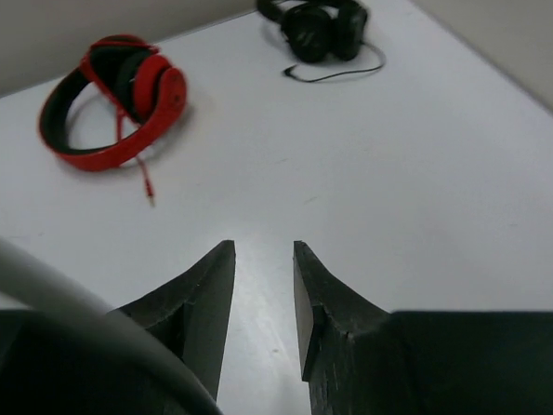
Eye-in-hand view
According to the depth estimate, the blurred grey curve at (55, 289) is 36.6 centimetres from the camera.
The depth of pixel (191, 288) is 9.4 centimetres.
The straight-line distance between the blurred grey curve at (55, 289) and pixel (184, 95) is 26.7 centimetres.
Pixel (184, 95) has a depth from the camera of 46.1 centimetres.
